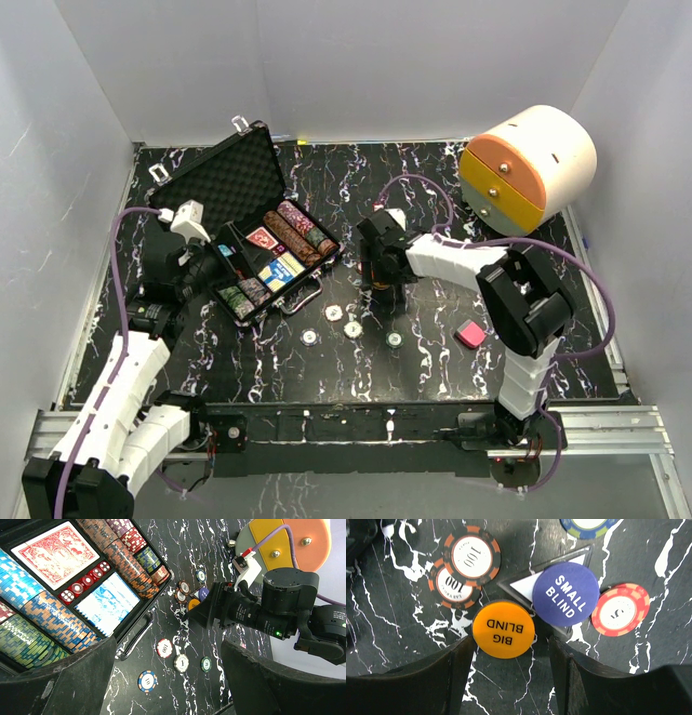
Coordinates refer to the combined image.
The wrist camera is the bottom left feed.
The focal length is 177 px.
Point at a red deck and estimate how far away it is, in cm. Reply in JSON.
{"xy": [55, 554], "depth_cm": 24.4}
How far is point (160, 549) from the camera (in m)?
0.408
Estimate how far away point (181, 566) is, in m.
0.447
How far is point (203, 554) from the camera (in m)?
0.512
